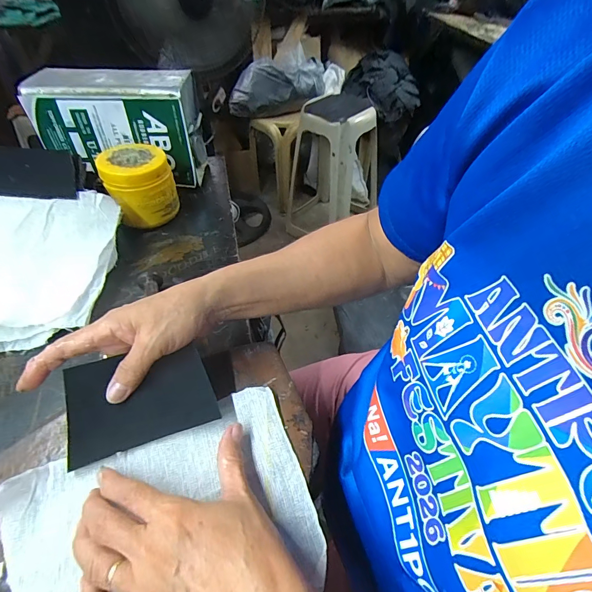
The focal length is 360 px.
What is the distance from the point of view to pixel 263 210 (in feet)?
5.842

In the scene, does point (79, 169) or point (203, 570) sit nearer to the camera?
point (203, 570)

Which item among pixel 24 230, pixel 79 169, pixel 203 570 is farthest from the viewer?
pixel 79 169

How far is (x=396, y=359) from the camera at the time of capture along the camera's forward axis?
0.827ft

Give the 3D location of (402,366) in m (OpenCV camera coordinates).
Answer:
(0.072, 0.048, 0.244)

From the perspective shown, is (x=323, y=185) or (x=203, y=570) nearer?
(x=203, y=570)

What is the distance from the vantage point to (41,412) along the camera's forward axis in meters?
0.338

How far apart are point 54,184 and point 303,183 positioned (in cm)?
154.6

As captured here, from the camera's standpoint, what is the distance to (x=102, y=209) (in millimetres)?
451

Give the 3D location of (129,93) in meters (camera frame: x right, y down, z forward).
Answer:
(-0.239, -0.292, 0.516)

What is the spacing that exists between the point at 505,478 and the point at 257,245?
1530mm

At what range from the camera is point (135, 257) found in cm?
49.6

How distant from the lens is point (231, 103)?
4.811 ft

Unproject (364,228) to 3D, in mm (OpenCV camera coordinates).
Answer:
(72, -71, 376)

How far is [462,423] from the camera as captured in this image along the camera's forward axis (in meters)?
0.199

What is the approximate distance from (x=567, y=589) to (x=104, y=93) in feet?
2.221

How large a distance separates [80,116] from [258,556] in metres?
0.606

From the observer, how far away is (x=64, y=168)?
1.466 feet

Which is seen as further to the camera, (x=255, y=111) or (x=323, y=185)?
(x=323, y=185)

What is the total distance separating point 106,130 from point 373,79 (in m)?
1.255

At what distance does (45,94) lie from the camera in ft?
1.708

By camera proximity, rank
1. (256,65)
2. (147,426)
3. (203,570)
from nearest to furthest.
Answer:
(203,570) → (147,426) → (256,65)

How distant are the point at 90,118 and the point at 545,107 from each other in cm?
58.6
